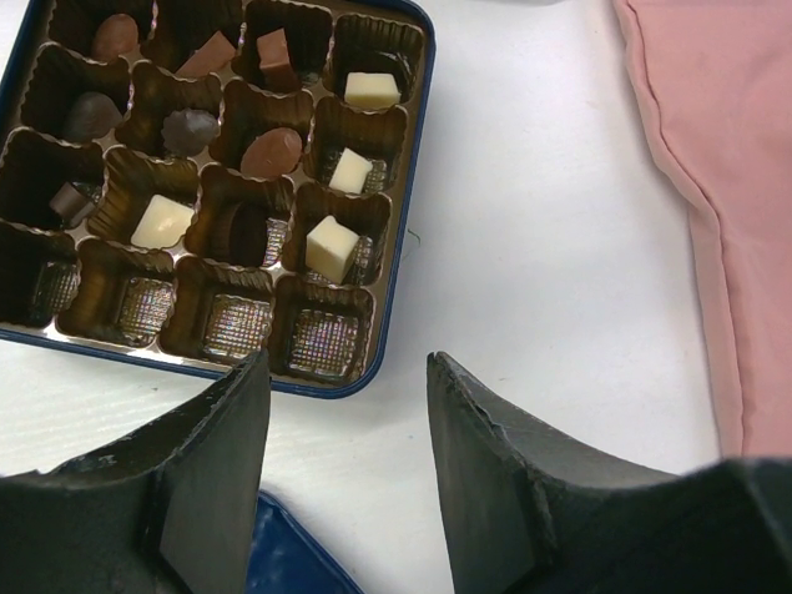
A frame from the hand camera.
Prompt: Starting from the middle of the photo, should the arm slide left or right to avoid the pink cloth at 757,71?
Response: Left.

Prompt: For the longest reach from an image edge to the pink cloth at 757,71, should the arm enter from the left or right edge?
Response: Left.

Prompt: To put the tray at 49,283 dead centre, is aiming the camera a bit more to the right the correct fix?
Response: No.

